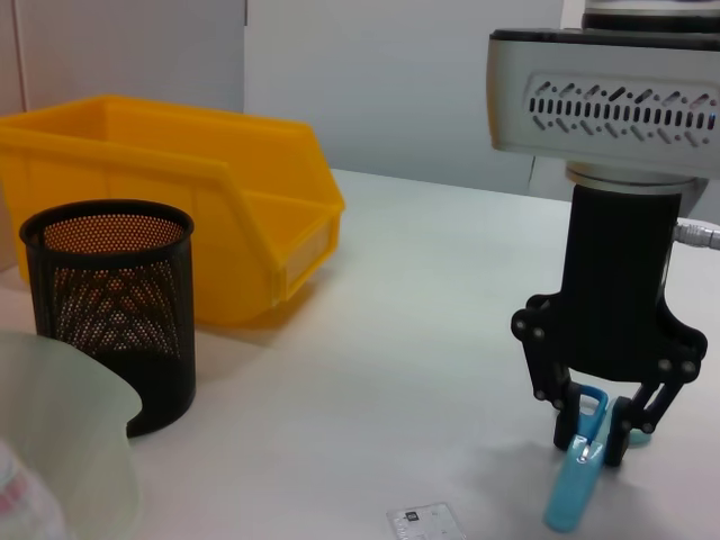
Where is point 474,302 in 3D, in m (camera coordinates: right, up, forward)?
(0.096, -0.023, 0.538)

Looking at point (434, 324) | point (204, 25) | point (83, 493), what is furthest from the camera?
point (204, 25)

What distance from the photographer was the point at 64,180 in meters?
0.45

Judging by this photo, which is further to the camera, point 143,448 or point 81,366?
point 143,448

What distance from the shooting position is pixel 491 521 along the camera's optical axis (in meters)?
0.32

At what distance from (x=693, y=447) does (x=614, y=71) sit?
0.24 m

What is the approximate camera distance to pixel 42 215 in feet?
1.17

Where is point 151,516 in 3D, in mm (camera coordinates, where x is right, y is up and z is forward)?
(-89, -109, 308)

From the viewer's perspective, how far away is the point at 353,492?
33.2 cm

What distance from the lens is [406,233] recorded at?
0.67 metres

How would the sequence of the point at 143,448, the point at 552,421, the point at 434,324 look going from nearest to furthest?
the point at 143,448, the point at 552,421, the point at 434,324

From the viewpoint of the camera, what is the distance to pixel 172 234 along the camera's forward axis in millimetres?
383

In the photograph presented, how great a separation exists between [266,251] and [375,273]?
16.6 cm

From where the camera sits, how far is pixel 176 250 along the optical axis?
13.31 inches

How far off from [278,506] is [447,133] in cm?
66.8

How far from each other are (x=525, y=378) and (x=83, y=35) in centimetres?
44.3

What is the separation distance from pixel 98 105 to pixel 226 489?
14.23 inches

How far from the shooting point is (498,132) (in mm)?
262

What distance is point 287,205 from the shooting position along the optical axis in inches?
21.36

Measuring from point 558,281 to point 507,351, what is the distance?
143 millimetres

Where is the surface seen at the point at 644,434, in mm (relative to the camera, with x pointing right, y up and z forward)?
(164, -91, 389)

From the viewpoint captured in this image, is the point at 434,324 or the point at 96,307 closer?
the point at 96,307

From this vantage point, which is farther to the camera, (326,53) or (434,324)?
(326,53)
